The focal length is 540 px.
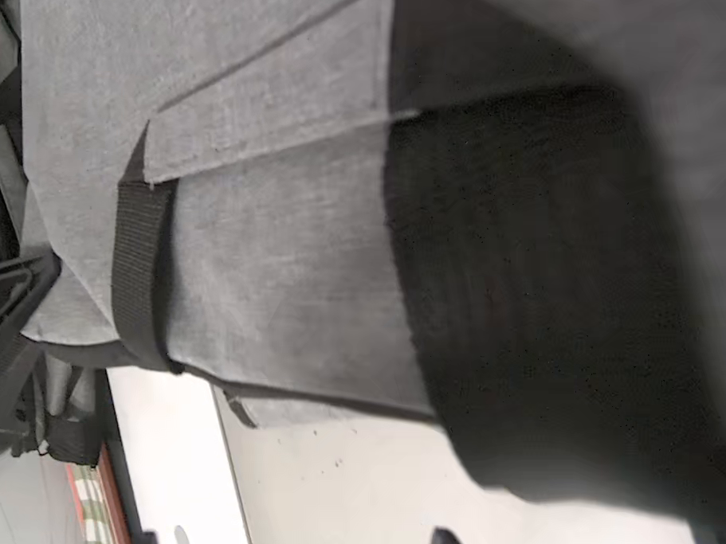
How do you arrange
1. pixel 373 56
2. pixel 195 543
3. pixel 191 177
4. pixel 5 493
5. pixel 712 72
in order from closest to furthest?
1. pixel 712 72
2. pixel 373 56
3. pixel 191 177
4. pixel 195 543
5. pixel 5 493

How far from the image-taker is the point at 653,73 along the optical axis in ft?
0.23

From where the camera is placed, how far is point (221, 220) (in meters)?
0.12

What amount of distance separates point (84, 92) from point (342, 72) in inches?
5.18

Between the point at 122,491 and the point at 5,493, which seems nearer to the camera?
the point at 122,491

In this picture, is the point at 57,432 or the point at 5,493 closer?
the point at 57,432

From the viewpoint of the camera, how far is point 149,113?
0.470 feet

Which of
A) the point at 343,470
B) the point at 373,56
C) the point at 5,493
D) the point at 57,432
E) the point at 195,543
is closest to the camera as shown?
the point at 373,56

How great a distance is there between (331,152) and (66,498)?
77.4 cm

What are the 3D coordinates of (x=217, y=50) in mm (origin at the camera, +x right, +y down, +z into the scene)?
(-35, -49, 121)

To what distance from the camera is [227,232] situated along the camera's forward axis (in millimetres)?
118

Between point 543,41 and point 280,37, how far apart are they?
0.171 feet

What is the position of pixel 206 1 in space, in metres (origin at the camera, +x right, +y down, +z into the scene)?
(-0.038, -0.061, 0.123)

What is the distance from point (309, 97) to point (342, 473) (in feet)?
0.49

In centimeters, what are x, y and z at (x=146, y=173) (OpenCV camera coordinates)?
(-5.9, -2.5, 13.7)

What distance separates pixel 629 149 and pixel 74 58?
0.611ft

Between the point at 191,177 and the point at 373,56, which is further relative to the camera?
the point at 191,177

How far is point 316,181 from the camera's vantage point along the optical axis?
10.0 centimetres

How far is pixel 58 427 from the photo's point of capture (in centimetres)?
47.3

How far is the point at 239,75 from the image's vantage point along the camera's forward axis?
0.361 feet

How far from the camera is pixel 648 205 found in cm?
7.1

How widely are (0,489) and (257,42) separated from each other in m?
0.75

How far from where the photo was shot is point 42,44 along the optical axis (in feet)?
0.66
